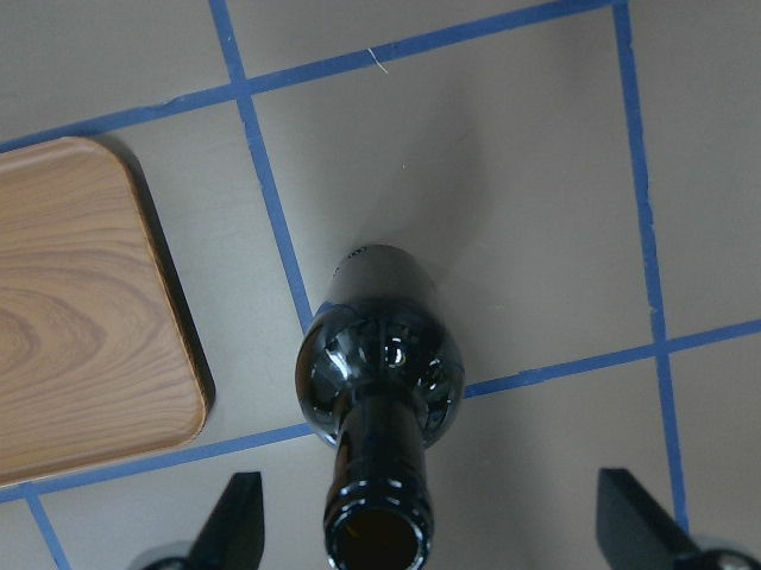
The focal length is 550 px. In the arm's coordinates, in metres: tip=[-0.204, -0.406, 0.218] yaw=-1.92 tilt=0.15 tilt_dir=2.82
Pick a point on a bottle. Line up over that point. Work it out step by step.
Bottle: pixel (378, 367)
Where the gripper would land: (426, 483)
Error right in the image ≈ -0.014 m
Error up in the image ≈ 0.016 m
Image right, in the arm's axes = (cos(yaw), sin(yaw)) = (cos(-1.92), sin(-1.92)) = (-0.342, -0.940)
Image up, in the arm's axes = (-sin(yaw), cos(yaw)) = (0.940, -0.342)
Move = error right × image right + error up × image up = -0.014 × (-0.342, -0.940) + 0.016 × (0.940, -0.342) = (0.020, 0.008) m
Goal = tip + move = (-0.204, -0.406) + (0.020, 0.008) = (-0.184, -0.398) m
Length of the move = √(0.020² + 0.008²) = 0.022 m
Lined up before moving (within 0.02 m)? 0.022 ≥ 0.02, so no
